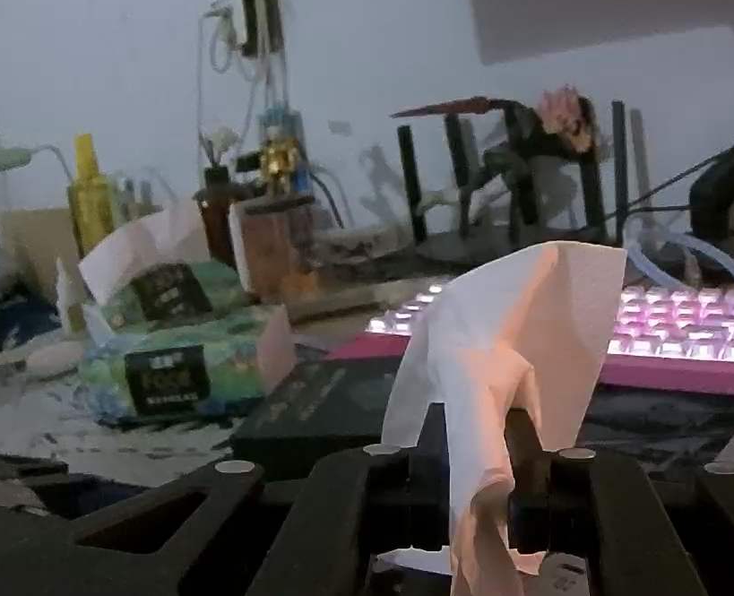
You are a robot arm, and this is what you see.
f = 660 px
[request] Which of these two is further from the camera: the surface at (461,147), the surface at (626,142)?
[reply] the surface at (461,147)
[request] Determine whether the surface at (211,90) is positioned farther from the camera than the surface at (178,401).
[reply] yes
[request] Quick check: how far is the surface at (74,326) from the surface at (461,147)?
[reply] 0.507 metres
